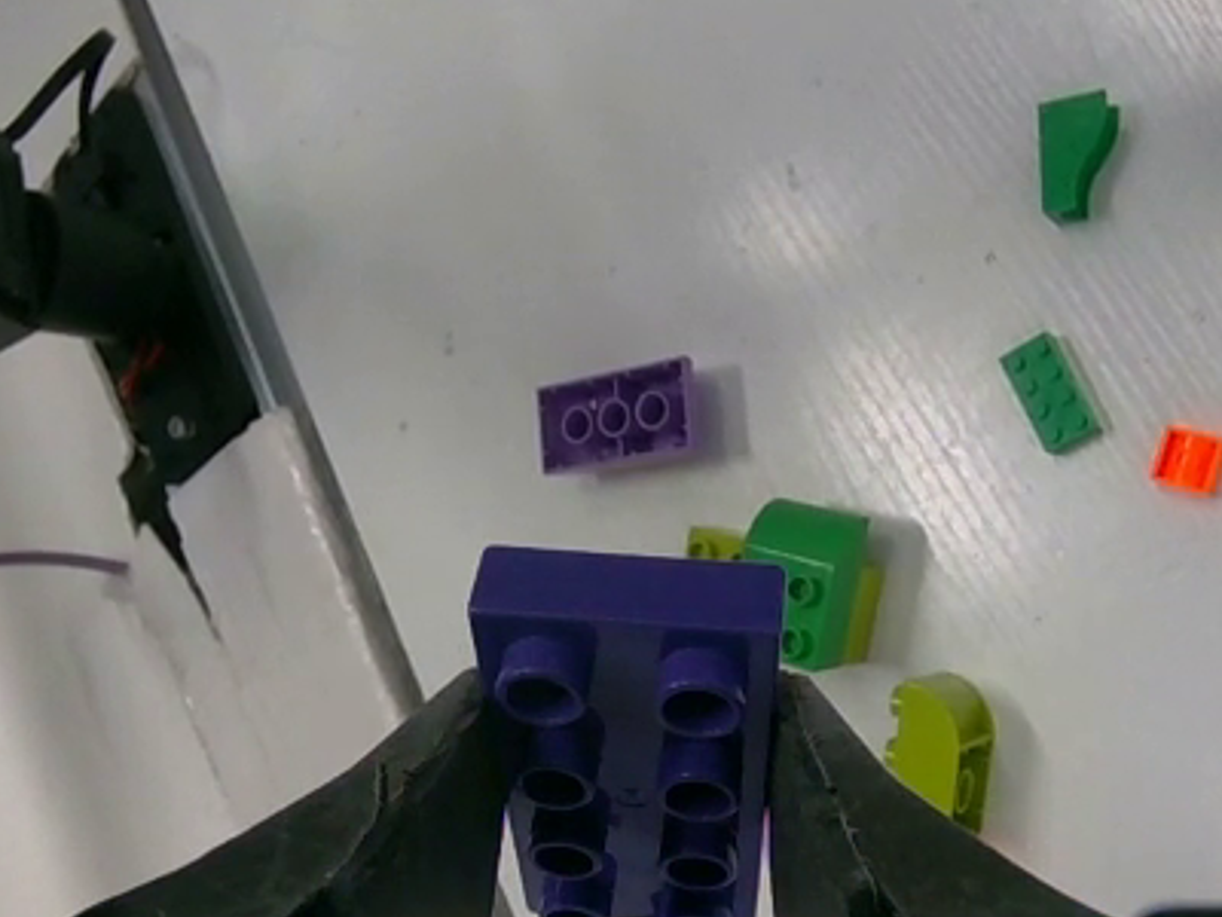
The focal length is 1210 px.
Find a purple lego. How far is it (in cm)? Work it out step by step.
Pixel: (615, 417)
Opposite edges: (610, 375), (625, 463)
Size in pixels = sqrt((625 - 610)^2 + (463 - 375)^2) = 89 px
Physical size ≈ 3.1 cm
Depth = focal length * physical size / size in pixels = 1210 * 3.1 / 89 = 42.1 cm
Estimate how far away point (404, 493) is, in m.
0.498
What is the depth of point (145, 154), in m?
0.577
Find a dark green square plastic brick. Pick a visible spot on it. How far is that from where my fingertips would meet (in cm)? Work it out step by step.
Where the fingertips would meet: at (634, 695), depth ≈ 14.9 cm
Dark green square plastic brick: at (1037, 368), depth ≈ 34.8 cm
Forward = object depth - fingertip depth = 34.8 - 14.9 = 19.9 cm
Right of the fingertips ≈ 11.0 cm
Down from the fingertips ≈ -7.0 cm
Straight-line distance = sqrt(forward^2 + right^2 + down^2) = sqrt(19.9^2 + 11.0^2 + (-7.0)^2) = 23.8 cm
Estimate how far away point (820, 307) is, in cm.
39.4
